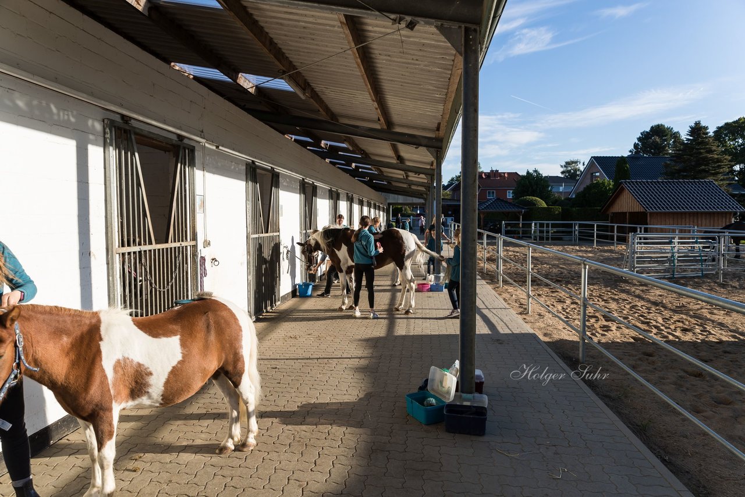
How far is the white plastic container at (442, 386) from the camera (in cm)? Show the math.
Edges: (431, 366), (450, 401)
Physical span ≈ 33.8 cm
Span in the image = √((450 − 431)² + (401 − 366)²) = 40 px
Focal length ≈ 480 px
Distance = focal length × physical span ÷ span in the image = 480 × 33.8 ÷ 40 = 405.6 cm
